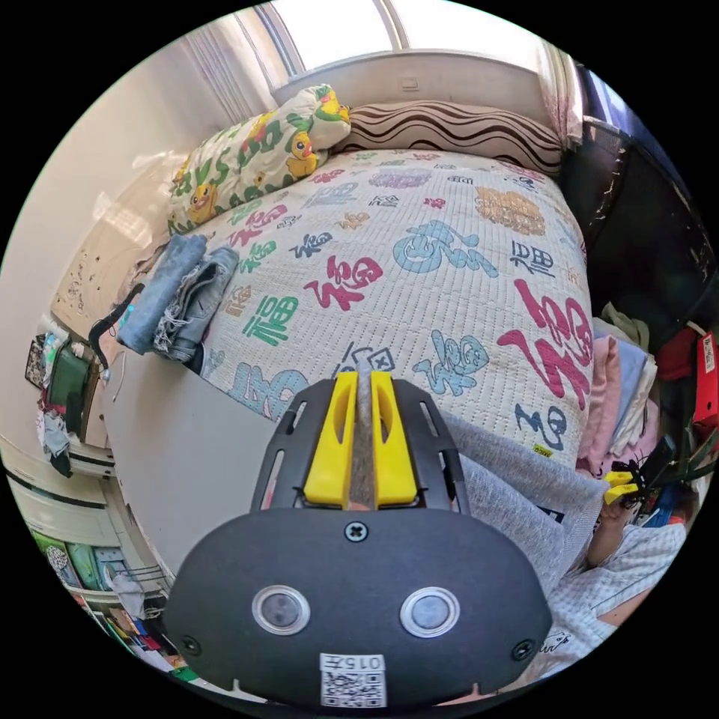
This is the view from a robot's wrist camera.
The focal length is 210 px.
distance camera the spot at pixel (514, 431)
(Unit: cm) 22.8 cm
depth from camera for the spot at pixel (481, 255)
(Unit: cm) 33.5 cm
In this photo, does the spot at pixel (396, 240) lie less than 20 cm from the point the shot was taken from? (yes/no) no
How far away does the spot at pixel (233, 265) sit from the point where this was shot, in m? 0.461 m
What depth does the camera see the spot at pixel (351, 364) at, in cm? 31.1 cm
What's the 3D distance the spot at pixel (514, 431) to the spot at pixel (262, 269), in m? 0.595 m
